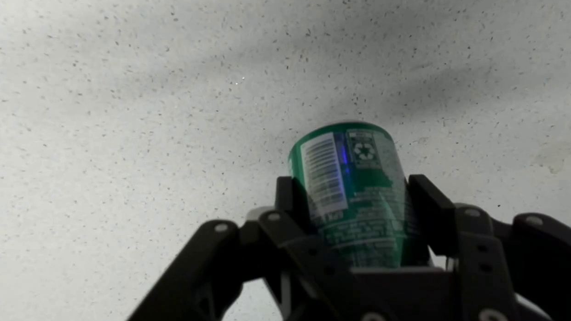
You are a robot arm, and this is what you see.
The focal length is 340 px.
> i need the depth for the spot at <180, 170>
Options: 558 mm | 314 mm
314 mm
> Need the farther of the spot at <402, 210> and the spot at <54, 134> from the camera.
Options: the spot at <54, 134> | the spot at <402, 210>
the spot at <54, 134>
> Which has the larger depth value, the spot at <24, 18> or the spot at <480, 66>?
Options: the spot at <24, 18> | the spot at <480, 66>
the spot at <480, 66>
> Please tell me the depth of the spot at <370, 32> as seen from the camera.
Options: 430 mm | 263 mm | 704 mm
263 mm
> is the camera less than 500 mm away from the spot at <185, 13>
Options: Yes | No
Yes
> what's the real distance the spot at <180, 170> to the spot at <370, 32>
Options: 205 mm | 114 mm
205 mm
